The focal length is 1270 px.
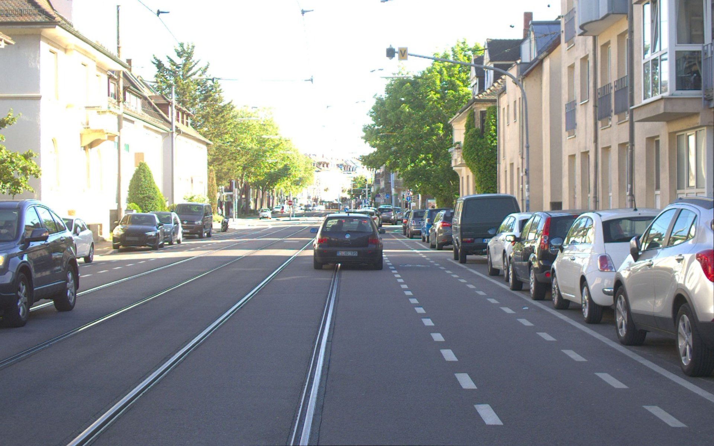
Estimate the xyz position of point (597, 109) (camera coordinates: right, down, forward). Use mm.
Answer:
(6897, -3064, 36196)

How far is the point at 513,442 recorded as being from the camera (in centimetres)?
842

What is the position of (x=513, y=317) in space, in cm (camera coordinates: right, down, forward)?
(221, 136, 1773)

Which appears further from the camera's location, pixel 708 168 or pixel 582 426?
pixel 708 168

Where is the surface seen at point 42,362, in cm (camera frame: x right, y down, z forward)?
(-302, 139, 1232)

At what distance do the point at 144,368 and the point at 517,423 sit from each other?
424cm

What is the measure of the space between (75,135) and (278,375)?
42178 millimetres

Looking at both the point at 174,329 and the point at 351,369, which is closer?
the point at 351,369

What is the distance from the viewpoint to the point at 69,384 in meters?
10.8

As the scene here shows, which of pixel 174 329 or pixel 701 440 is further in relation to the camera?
pixel 174 329

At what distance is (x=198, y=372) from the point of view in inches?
462

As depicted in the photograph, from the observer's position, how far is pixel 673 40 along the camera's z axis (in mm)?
25206

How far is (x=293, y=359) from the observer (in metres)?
12.7

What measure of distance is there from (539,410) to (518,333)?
576 cm

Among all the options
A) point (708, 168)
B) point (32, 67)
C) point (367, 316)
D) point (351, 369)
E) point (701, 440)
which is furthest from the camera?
point (32, 67)

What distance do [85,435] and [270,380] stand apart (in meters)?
2.77

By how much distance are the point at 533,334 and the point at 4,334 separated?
634 cm

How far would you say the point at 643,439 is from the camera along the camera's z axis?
28.2 feet

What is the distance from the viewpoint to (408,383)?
1115 centimetres

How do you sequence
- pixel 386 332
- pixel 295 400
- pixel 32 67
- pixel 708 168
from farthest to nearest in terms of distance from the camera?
pixel 32 67
pixel 708 168
pixel 386 332
pixel 295 400

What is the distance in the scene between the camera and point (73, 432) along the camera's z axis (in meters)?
8.66

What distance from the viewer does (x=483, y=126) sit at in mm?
65902

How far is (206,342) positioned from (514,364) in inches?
150
